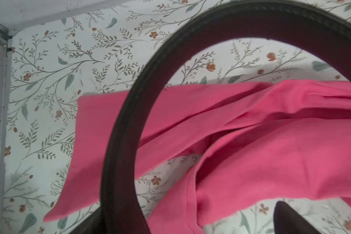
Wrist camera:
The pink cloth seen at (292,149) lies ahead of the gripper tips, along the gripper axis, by 9.9 centimeters.
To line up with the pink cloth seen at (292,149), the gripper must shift right.
